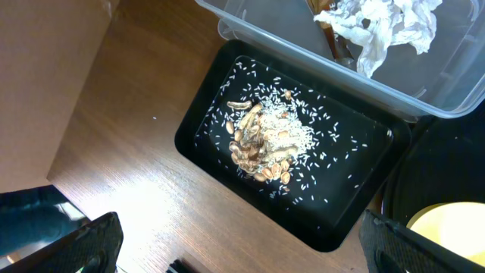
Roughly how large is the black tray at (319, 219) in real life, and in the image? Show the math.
True size ≈ 28.2 cm
Opposite edges: (204, 80), (373, 194)
Size in the image = √((373 − 204)² + (194 − 80)²) = 204 px
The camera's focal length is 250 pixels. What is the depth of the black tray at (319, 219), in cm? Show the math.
Distance from the camera = focal length × true size / size in the image = 250 × 28.2 / 204 = 34.6 cm
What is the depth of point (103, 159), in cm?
48.0
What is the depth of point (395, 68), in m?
0.31
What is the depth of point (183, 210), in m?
0.42
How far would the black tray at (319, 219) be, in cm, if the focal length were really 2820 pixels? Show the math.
Distance from the camera = focal length × true size / size in the image = 2820 × 28.2 / 204 = 389.8 cm
